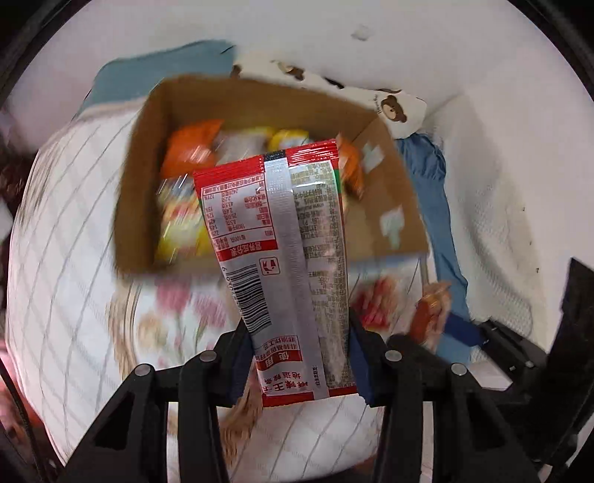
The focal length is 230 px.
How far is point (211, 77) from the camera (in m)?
0.202
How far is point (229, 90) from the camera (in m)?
0.228
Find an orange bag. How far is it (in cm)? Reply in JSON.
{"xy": [190, 153], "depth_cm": 21.9}
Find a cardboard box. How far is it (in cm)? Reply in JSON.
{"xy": [186, 99], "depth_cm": 22.1}
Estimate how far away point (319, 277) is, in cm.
9.0
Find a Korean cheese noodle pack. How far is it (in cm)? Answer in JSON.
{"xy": [273, 212], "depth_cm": 7.9}
